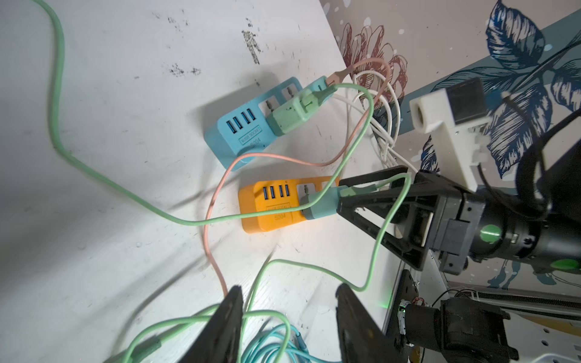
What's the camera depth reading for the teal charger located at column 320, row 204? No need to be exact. 0.22 metres
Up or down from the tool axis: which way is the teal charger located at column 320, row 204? down
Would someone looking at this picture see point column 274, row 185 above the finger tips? yes
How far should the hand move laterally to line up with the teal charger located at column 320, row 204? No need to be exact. 0.03 metres to the right
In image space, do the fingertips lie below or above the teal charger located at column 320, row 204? below
